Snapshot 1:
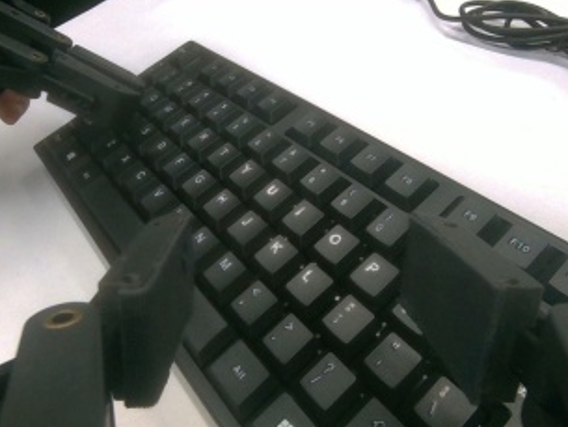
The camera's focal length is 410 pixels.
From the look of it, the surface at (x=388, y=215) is 16.0 cm from the camera.
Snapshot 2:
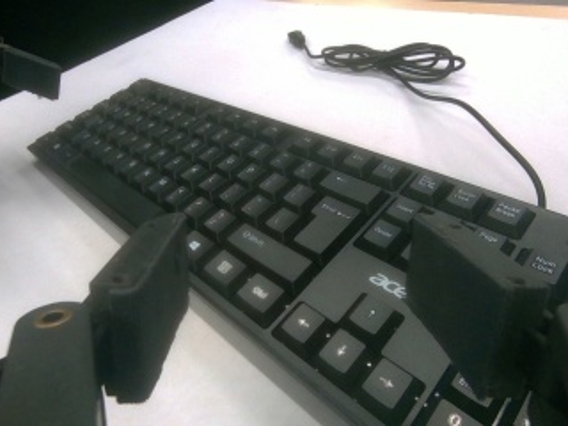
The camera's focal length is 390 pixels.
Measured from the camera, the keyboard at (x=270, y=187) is 21.7 cm away.
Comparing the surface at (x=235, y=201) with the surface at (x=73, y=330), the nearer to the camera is the surface at (x=73, y=330).
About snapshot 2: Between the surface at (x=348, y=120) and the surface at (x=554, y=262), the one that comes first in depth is the surface at (x=554, y=262).
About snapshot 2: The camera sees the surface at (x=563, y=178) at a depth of 21.6 cm.
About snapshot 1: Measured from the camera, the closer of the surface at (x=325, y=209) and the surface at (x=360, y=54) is the surface at (x=325, y=209).
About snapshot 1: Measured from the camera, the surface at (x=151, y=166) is 21.1 cm away.
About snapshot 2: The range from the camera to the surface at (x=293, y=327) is 15.5 cm.
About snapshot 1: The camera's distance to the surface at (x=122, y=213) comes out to 19.2 cm.
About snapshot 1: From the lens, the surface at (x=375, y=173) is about 17.4 cm away.
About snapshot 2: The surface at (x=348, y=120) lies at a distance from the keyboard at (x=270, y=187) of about 11.3 cm.
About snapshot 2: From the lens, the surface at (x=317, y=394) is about 15.3 cm away.
